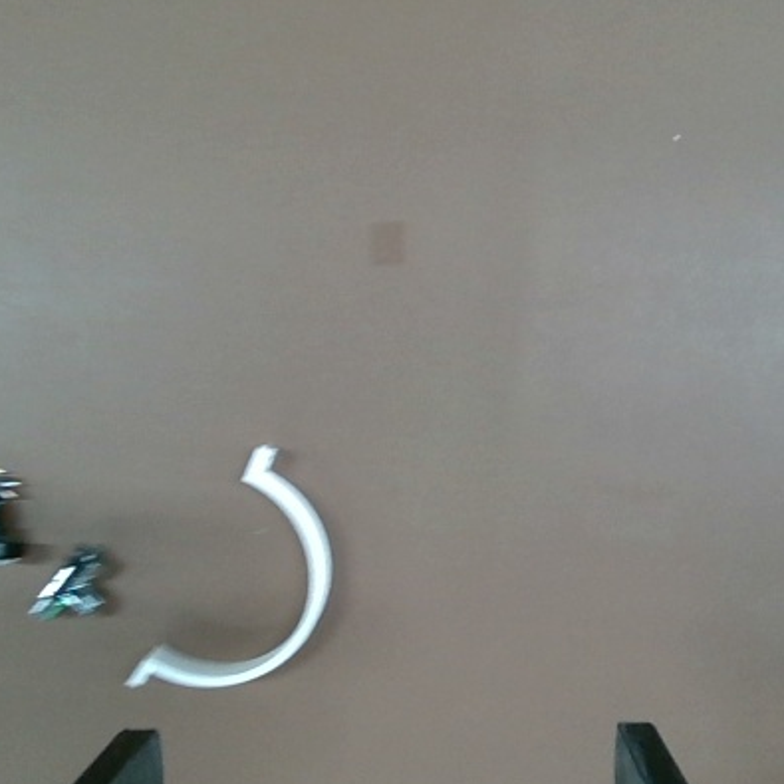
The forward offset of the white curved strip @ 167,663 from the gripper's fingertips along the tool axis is 37.8 centimetres.
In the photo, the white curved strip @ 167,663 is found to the left of the gripper.
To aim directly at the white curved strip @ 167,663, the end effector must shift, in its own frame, down.
